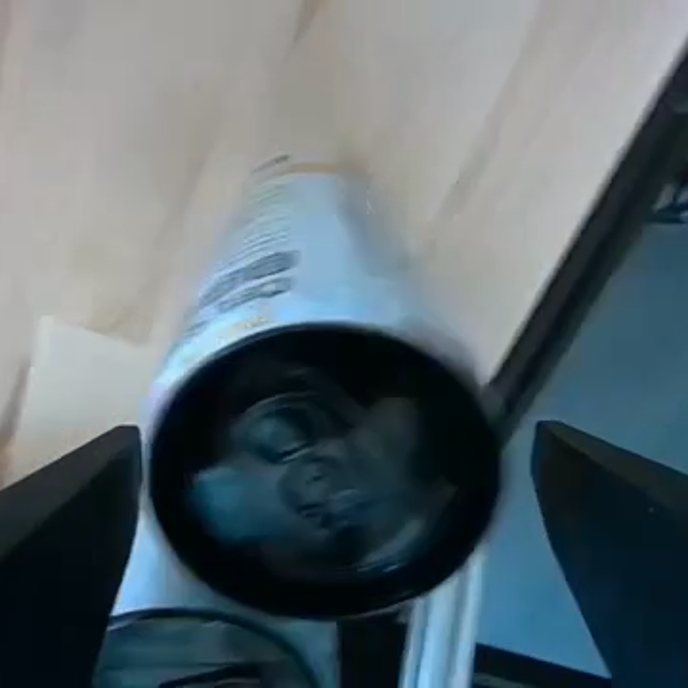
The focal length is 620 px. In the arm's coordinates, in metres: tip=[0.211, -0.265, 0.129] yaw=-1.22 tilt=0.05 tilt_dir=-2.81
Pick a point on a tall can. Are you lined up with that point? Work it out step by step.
Tall can: at (323, 450)
Spot straight below the gripper: (336, 456)
Gap right in the picture ~ -0.003 m
Gap up in the picture ~ 0.004 m
Picture right, in the arm's axes = (cos(yaw), sin(yaw)) = (cos(-1.22), sin(-1.22)) = (0.344, -0.939)
Picture up, in the arm's axes = (-sin(yaw), cos(yaw)) = (0.939, 0.344)
Move = gap right * picture right + gap up * picture up = -0.003 * (0.344, -0.939) + 0.004 * (0.939, 0.344) = (0.003, 0.004) m
New position = tip + move = (0.211, -0.265) + (0.003, 0.004) = (0.214, -0.261) m
Distance to move = sqrt(0.003**2 + 0.004**2) = 0.005 m
Lined up (within 0.02 m)? 0.005 < 0.02, so yes
